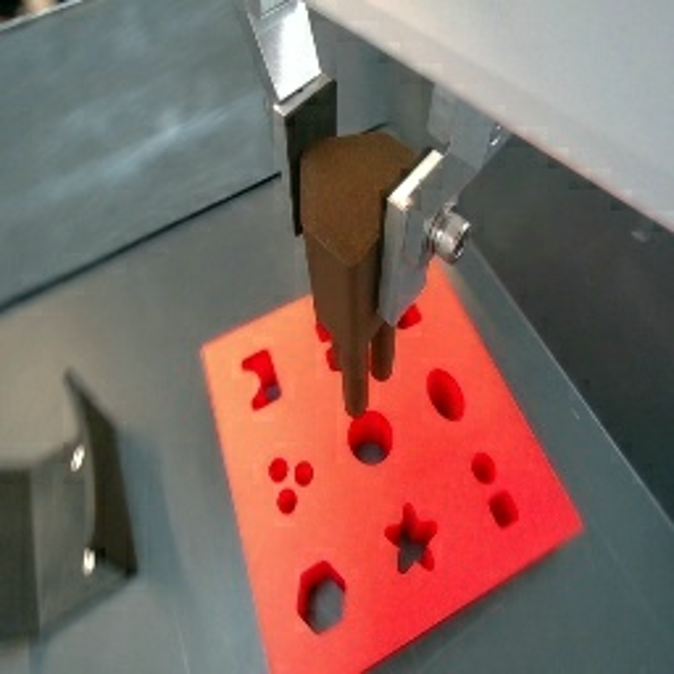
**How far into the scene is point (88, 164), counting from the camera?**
18.5 in

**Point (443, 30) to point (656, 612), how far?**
14.7 in

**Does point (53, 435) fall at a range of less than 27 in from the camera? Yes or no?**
Yes

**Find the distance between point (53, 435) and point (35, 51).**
12.4 in

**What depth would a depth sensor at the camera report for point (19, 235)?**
18.2 in

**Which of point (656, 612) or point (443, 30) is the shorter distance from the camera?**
Point (443, 30)

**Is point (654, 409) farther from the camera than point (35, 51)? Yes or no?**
No

